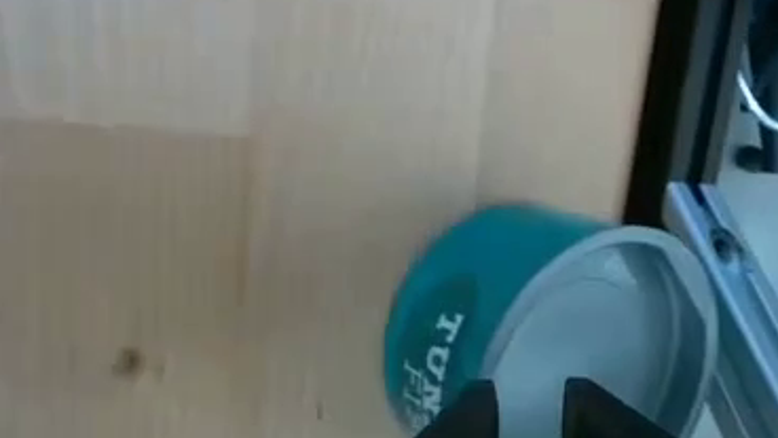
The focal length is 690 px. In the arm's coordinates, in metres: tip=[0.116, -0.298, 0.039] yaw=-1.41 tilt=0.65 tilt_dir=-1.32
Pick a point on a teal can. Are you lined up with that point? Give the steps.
Teal can: at (548, 371)
Where the gripper would land if lowered straight down: (427, 357)
Gap right in the image ≈ 0.023 m
Gap up in the image ≈ -0.006 m
Image right, in the arm's axes = (cos(yaw), sin(yaw)) = (cos(-1.41), sin(-1.41)) = (0.160, -0.987)
Image up, in the arm's axes = (-sin(yaw), cos(yaw)) = (0.987, 0.160)
Move = gap right × image right + gap up × image up = 0.023 × (0.160, -0.987) + (-0.006) × (0.987, 0.160) = (-0.002, -0.024) m
New position = tip + move = (0.116, -0.298) + (-0.002, -0.024) = (0.114, -0.322) m
Distance to move = √((-0.002)² + (-0.024)²) = 0.024 m
Lined up (within 0.02 m)? 0.024 ≥ 0.02, so no
